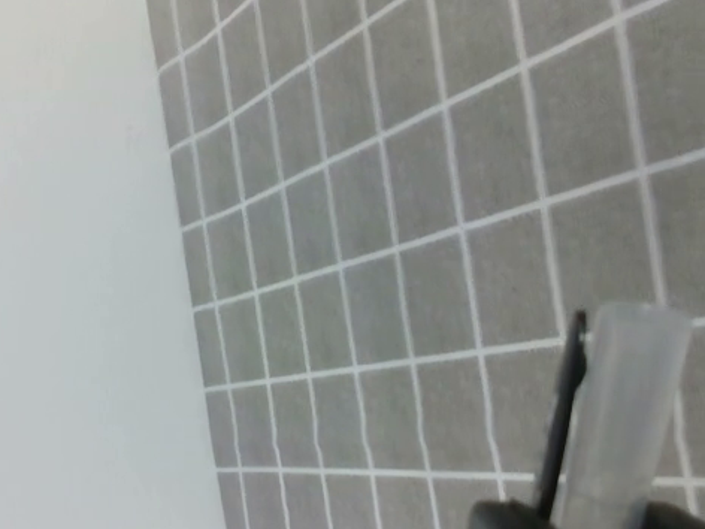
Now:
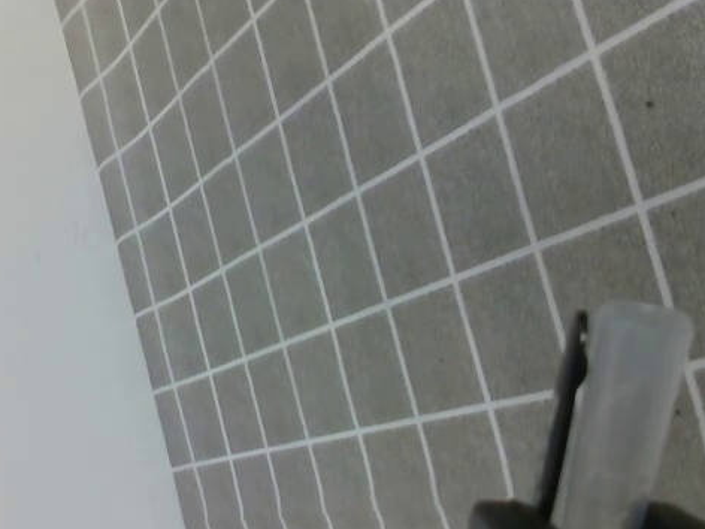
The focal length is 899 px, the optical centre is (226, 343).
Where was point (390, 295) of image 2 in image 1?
[466, 218]
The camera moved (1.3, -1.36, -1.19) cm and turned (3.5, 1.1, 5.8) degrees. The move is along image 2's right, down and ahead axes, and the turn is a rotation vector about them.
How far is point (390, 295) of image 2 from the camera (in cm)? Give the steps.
In image 1: (466, 218)
Lens distortion: small
Corrected for the turn = (466, 218) rotated by (-3.5, -1.1, -5.8) degrees = (435, 252)
Shift in x = 435 - 390 = 45 px
Pixels from centre = 435 - 226 = 209 px
Depth = (focal length * move right - pixels from centre * move ahead) / shift = (899 * 1.3 - 209 * (-1.19)) / 45 = (1168.7 - (-248.71)) / 45 = 1417.41 / 45 = 31.5 cm
